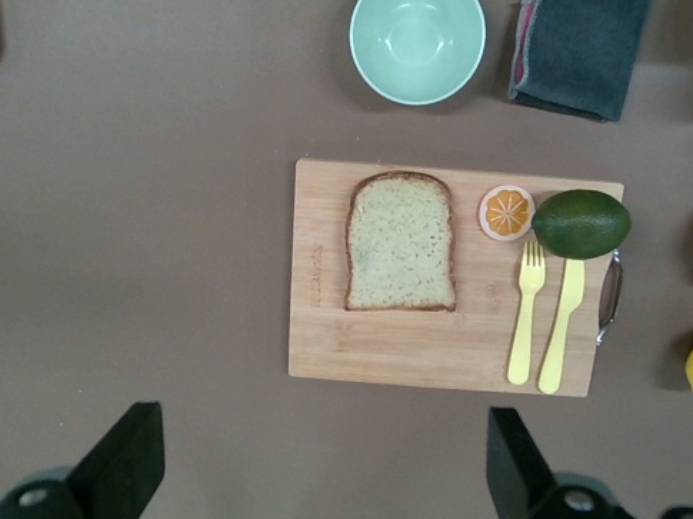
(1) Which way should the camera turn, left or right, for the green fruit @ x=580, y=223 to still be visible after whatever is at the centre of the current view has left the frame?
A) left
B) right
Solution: B) right
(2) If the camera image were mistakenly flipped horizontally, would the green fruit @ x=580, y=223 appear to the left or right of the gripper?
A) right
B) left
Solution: B) left
